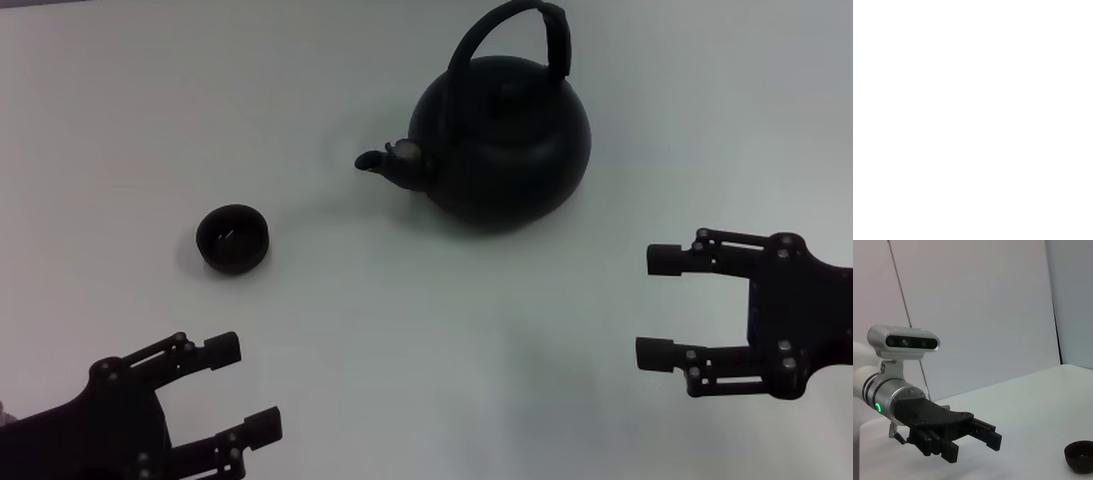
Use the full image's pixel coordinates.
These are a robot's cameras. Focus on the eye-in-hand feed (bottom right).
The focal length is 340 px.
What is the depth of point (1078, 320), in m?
0.920
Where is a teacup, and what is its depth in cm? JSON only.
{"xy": [1084, 456], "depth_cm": 48.5}
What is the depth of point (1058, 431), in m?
0.602
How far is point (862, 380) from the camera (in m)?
0.507
